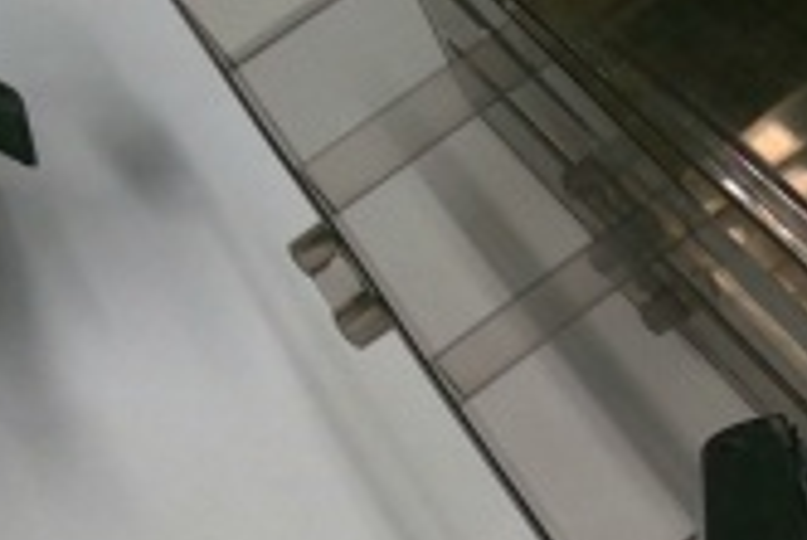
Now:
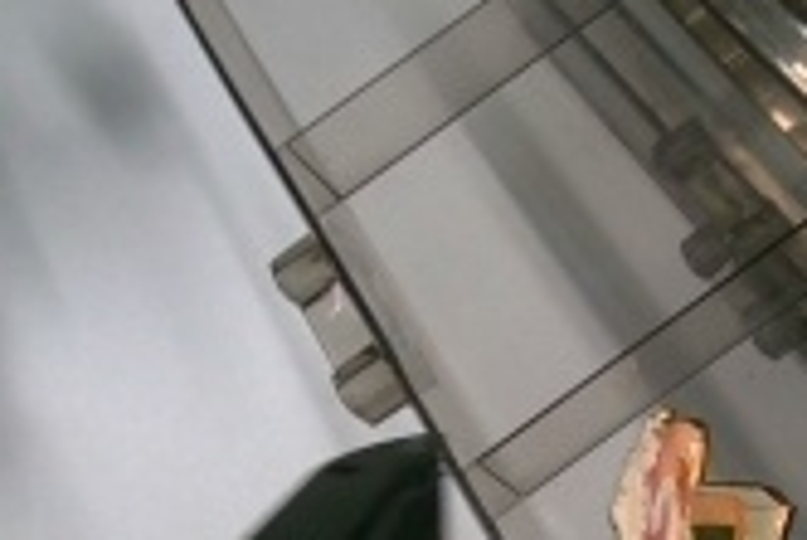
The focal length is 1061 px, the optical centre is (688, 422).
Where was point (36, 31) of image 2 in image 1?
[81, 118]
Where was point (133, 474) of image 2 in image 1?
[163, 451]
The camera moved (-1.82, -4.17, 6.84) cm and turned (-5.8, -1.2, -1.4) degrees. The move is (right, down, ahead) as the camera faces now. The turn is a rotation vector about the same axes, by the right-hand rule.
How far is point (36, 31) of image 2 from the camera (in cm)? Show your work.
Match in image 1: (81, 118)
Lens distortion: small
Corrected for the turn = (81, 118) rotated by (5.8, 1.2, 1.4) degrees = (98, -13)
Disparity in x = 98 - 36 = 62 px
Pixels from centre = 98 - 688 = -590 px
Depth = (focal length * move right - pixels from centre * move ahead) / disparity = (1061 * (-1.82) - (-590) * 6.84) / 62 = (-1931.02 - (-4035.6)) / 62 = 2104.58 / 62 = 33.9 cm
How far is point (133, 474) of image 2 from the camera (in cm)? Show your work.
Match in image 1: (163, 451)
Lens distortion: small
Corrected for the turn = (163, 451) rotated by (5.8, 1.2, 1.4) degrees = (190, 331)
Disparity in y = 331 - 474 = -143 px
Pixels from centre = 331 - 422 = -91 px
Depth = (focal length * move down - pixels from centre * move ahead) / disparity = (1061 * (-4.17) - (-91) * 6.84) / (-143) = (-4424.37 - (-622.44)) / (-143) = -3801.93 / (-143) = 26.6 cm
